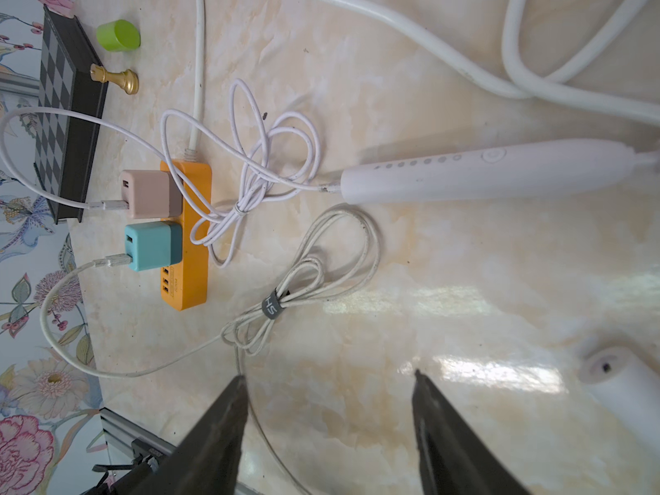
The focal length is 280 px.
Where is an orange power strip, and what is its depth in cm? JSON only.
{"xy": [183, 277], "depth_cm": 30.2}
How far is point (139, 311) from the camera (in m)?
0.462
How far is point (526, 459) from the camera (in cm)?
16.2
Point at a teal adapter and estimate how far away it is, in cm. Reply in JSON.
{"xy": [153, 239], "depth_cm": 26.8}
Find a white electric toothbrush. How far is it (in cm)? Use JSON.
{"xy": [560, 167], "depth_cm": 12.3}
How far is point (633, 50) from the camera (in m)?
0.118
